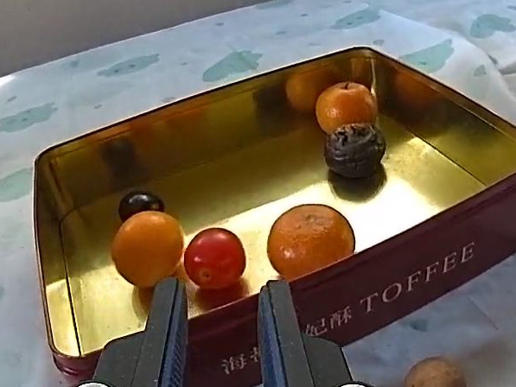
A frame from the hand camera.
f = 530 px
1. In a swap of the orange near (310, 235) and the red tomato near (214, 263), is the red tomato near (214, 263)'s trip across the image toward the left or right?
right
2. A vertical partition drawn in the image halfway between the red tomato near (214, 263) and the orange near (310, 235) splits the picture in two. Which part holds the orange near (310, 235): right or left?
right
